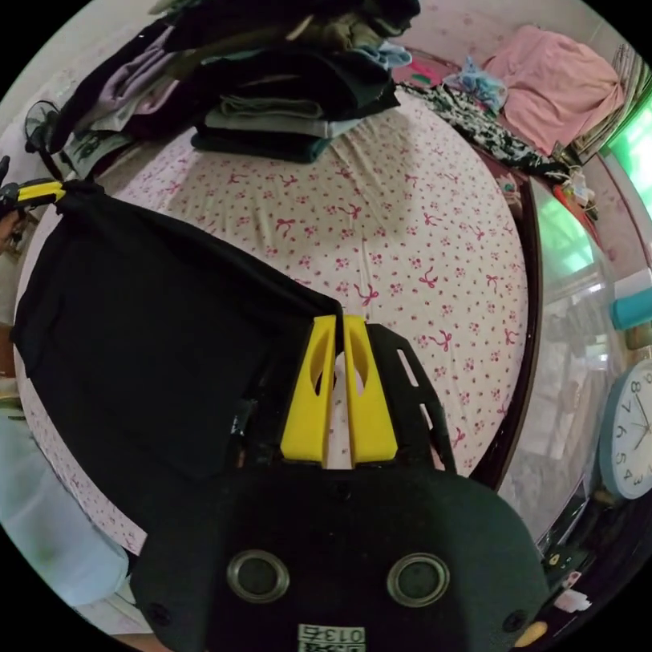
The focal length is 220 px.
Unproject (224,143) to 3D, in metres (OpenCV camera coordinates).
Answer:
(-0.176, -0.306, 0.284)

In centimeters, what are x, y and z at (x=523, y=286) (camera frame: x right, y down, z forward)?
(32.0, -6.2, 27.5)

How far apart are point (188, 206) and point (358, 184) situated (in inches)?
10.26

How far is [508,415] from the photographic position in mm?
238

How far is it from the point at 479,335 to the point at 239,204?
1.237 ft

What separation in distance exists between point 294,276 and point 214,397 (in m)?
0.166

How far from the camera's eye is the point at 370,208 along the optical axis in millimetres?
285

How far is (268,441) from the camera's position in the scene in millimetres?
64

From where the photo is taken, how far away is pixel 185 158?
0.987 feet

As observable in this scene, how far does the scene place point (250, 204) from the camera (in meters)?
0.279

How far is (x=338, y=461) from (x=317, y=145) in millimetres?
430

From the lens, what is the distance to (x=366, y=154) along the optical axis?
31.1 cm

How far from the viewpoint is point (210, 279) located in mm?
251

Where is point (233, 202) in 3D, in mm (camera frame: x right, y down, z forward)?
(-134, -175, 279)

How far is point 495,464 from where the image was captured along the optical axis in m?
0.217

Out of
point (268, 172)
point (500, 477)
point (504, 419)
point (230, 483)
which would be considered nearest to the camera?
point (230, 483)

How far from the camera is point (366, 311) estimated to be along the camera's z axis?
0.835 feet

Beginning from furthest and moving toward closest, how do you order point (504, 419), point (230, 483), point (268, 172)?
1. point (268, 172)
2. point (504, 419)
3. point (230, 483)

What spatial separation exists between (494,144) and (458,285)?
629 mm

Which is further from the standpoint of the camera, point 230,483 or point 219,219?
point 219,219

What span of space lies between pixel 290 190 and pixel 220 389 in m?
0.277

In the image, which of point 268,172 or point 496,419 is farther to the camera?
point 268,172
